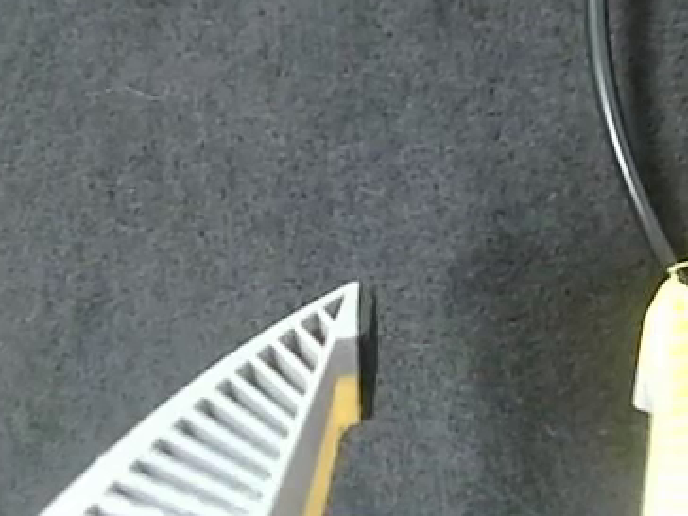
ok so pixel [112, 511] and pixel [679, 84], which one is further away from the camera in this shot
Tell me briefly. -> From the camera's viewpoint, the farther of pixel [112, 511] and pixel [679, 84] is pixel [679, 84].
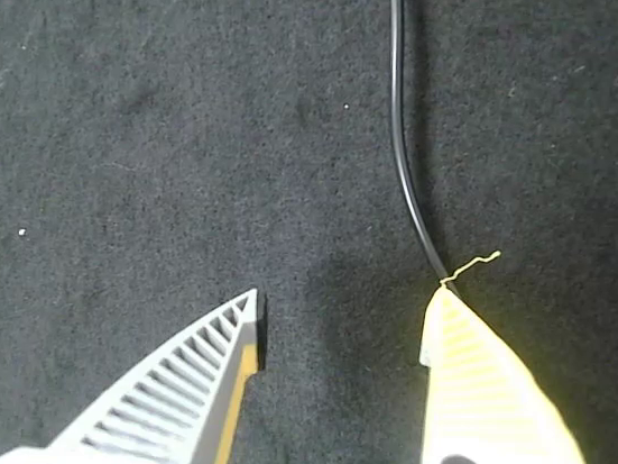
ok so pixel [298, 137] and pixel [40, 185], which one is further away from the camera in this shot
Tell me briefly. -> From the camera's viewpoint, the farther of pixel [298, 137] and pixel [40, 185] is pixel [40, 185].
